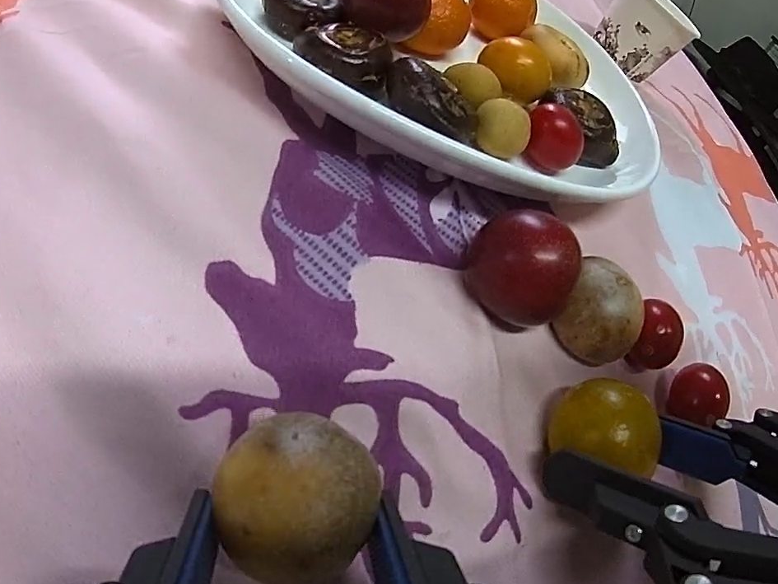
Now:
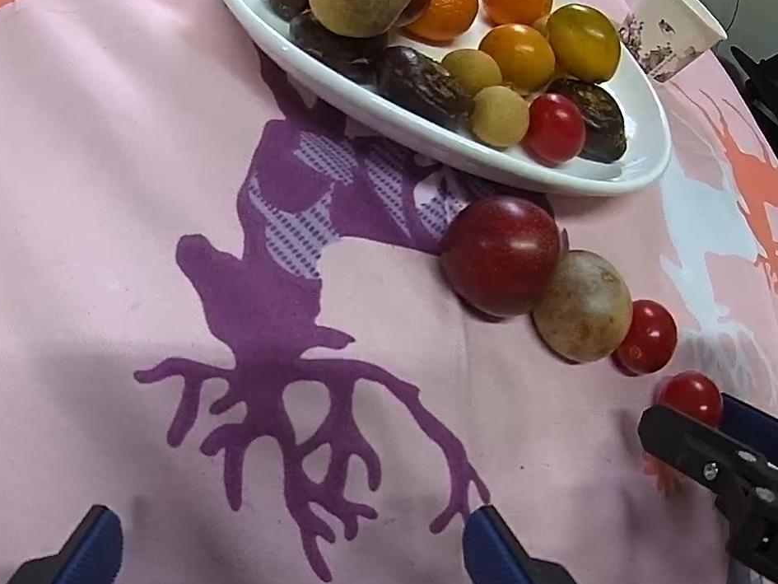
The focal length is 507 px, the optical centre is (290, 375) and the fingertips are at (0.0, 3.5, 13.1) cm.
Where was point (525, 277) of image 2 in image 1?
[552, 288]
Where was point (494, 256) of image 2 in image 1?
[521, 269]
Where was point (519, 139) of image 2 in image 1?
[521, 149]
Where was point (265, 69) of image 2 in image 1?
[270, 88]
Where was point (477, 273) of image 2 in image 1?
[504, 287]
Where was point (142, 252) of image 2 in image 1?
[170, 282]
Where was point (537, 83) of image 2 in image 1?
[536, 94]
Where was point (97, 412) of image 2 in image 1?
[145, 455]
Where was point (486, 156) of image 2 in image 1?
[498, 168]
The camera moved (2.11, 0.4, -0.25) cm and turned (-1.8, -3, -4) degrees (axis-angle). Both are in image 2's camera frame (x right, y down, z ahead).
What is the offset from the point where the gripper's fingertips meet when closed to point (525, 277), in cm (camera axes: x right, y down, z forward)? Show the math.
Match in image 1: (552, 288)
Lens distortion: too large to triangulate
Estimated depth ≈ 14.4 cm
Right of the camera ≈ 7.3 cm
Down from the camera ≈ -3.0 cm
Offset = (right, down, depth) - fingertips = (7.3, -3.0, 14.4) - (0.0, 3.5, 13.1) = (7.3, -6.5, 1.3) cm
Would the fingertips close on that exact spot? no
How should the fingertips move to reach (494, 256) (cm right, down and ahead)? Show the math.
Match in image 1: (521, 269)
Lens distortion: too large to triangulate
Estimated depth ≈ 14.5 cm
Right of the camera ≈ 6.3 cm
Down from the camera ≈ -3.7 cm
Offset = (right, down, depth) - fingertips = (6.3, -3.7, 14.5) - (0.0, 3.5, 13.1) = (6.3, -7.2, 1.4) cm
Would the fingertips close on that exact spot? no
